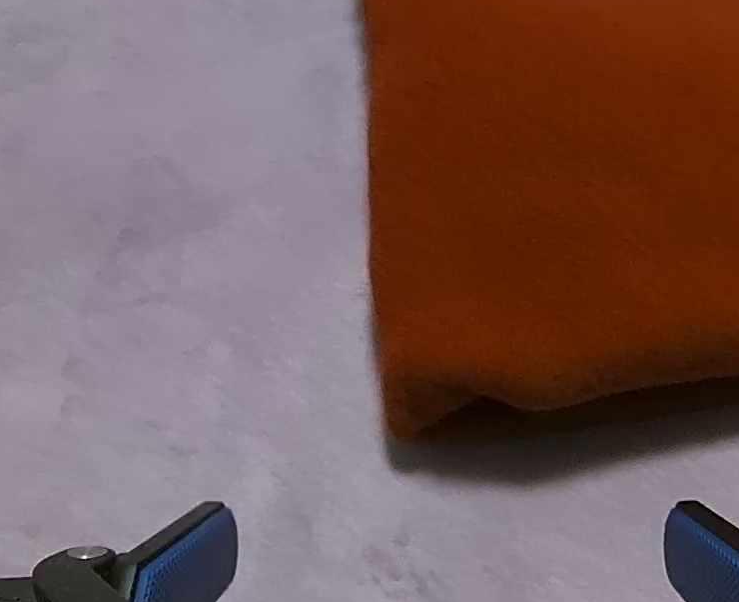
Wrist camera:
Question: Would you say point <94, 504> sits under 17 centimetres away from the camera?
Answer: No.

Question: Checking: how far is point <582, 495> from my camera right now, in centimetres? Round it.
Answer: 20 centimetres.

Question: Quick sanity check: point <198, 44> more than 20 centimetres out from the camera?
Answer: Yes.

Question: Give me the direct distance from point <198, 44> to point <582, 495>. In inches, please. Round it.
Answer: 11 inches.

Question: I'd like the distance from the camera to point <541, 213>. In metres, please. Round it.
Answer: 0.20 metres.

